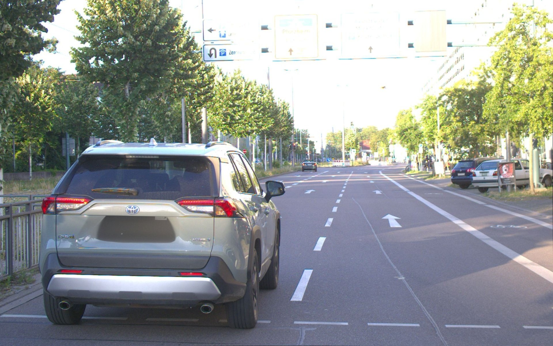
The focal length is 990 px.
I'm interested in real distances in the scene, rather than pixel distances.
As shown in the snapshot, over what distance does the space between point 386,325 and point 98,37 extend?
800 inches

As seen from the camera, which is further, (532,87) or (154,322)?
(532,87)

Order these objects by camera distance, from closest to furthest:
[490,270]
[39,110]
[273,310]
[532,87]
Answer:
[273,310]
[490,270]
[532,87]
[39,110]

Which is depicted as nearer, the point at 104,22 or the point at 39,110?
the point at 104,22

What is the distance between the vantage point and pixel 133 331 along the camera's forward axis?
7.78 metres

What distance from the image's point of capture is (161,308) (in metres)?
7.44

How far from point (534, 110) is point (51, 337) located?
29.5 meters

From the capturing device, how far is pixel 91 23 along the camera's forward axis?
28.1 m

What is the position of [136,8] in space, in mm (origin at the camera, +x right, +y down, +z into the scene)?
(-3824, -4412, 27241)

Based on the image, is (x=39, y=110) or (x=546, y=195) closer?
(x=546, y=195)

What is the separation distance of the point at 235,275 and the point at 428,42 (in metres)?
33.2

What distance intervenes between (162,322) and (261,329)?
201 cm

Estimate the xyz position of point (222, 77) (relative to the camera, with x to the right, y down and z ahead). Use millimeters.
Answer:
(-2535, -4405, 47792)

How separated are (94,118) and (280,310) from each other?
5884 centimetres

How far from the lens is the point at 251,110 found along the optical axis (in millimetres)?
66769

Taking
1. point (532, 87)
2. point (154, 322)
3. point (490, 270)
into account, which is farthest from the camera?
point (532, 87)

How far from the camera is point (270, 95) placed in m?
77.7

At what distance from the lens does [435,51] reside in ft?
130

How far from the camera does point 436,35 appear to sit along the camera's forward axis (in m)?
39.7

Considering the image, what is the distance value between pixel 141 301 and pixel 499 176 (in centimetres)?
3618

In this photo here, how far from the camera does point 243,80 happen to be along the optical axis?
189ft

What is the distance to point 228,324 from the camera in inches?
315

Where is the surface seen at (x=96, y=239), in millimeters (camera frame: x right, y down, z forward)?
(-1355, 528, 7480)
